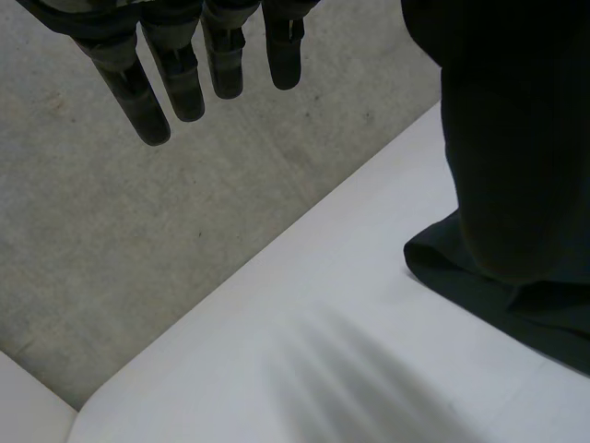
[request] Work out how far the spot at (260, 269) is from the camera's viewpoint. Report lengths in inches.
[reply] Approx. 25.1 in.
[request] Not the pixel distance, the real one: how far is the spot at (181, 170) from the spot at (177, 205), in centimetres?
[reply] Approx. 6.3 cm.
